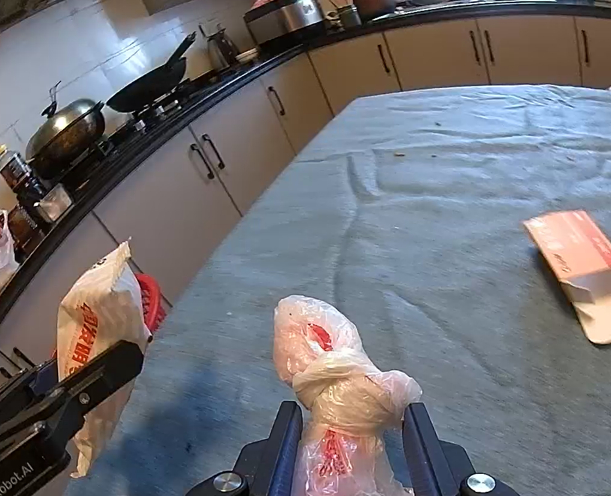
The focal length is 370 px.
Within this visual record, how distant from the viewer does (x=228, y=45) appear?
157.6 centimetres

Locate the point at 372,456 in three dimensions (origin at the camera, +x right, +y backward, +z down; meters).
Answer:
(0.020, -0.098, 0.064)

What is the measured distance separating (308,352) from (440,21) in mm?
1441

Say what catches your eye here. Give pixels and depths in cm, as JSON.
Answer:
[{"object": "pink carton", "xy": [584, 263], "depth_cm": 15.7}]

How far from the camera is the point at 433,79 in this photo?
4.279 ft

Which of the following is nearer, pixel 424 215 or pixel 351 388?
pixel 351 388

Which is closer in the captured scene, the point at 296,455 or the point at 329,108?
the point at 296,455

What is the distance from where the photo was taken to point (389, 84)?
141.6 centimetres

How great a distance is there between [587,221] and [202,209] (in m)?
1.022

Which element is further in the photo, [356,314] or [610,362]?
[356,314]

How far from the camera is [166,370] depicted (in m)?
0.256

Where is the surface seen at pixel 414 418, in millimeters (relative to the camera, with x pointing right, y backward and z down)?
(32, -97, 50)

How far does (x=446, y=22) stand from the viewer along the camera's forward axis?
3.677 ft

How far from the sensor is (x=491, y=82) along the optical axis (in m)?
1.187

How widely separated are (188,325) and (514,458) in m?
0.251

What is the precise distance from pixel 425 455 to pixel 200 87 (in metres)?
1.553

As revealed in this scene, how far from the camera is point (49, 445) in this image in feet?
0.315

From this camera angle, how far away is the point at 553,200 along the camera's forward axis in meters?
0.237
